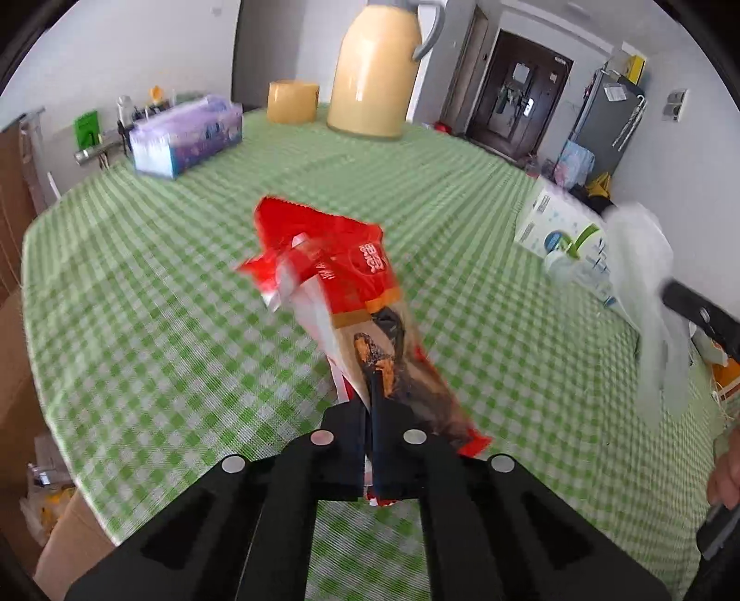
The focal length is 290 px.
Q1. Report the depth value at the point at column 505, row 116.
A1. ~325.4 centimeters

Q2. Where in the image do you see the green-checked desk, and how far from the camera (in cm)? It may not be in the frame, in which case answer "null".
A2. column 162, row 287, 15.5 centimeters

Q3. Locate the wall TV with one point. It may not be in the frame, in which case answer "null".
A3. null

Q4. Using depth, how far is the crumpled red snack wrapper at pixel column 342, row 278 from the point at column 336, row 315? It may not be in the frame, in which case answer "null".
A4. ~1.5 centimeters

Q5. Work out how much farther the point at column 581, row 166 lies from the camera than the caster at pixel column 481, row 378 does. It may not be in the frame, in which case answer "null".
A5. null

